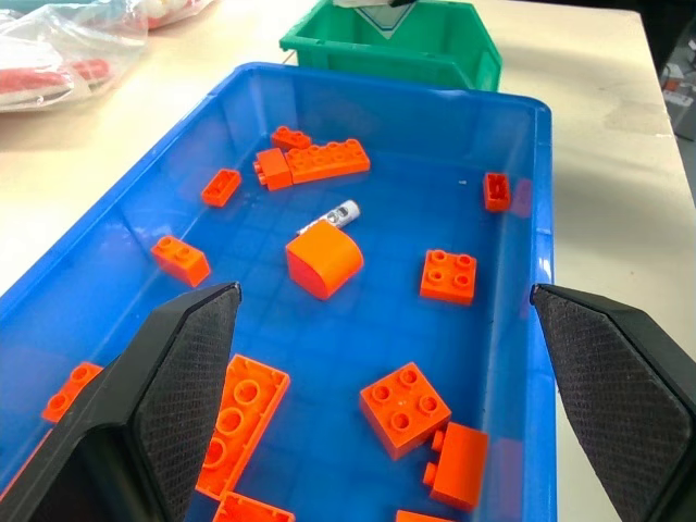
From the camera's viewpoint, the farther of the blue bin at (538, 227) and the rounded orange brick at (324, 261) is the rounded orange brick.
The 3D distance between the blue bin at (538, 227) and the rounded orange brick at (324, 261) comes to 11.2cm.
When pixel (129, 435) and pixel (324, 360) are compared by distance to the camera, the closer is pixel (129, 435).
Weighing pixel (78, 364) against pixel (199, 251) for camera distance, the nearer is pixel (78, 364).
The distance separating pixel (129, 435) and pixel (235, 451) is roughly 14.2cm.
